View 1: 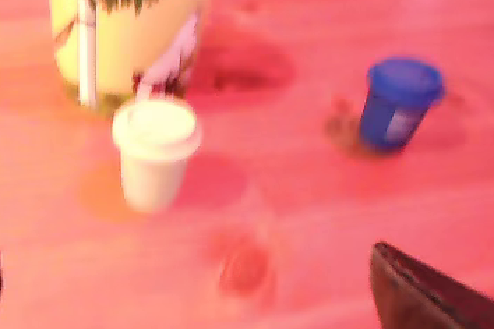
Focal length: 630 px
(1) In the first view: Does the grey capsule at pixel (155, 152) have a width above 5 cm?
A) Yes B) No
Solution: B
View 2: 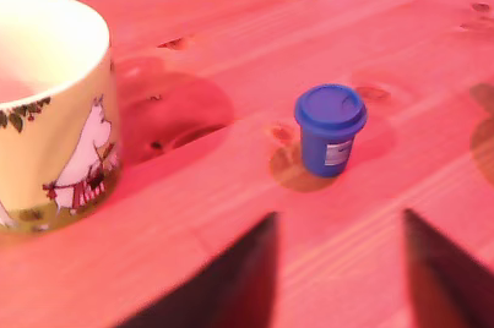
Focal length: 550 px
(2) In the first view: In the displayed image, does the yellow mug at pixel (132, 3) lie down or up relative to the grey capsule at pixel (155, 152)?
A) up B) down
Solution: A
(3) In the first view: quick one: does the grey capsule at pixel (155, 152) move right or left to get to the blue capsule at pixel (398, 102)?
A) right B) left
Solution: A
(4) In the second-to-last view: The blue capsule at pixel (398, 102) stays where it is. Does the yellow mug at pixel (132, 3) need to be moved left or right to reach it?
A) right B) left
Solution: A
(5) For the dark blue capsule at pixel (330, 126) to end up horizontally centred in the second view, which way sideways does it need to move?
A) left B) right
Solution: A
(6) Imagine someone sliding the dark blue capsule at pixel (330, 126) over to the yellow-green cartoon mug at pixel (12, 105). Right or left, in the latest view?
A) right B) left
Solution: B
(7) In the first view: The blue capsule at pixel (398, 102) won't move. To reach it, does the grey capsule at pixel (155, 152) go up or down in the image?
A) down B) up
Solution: B
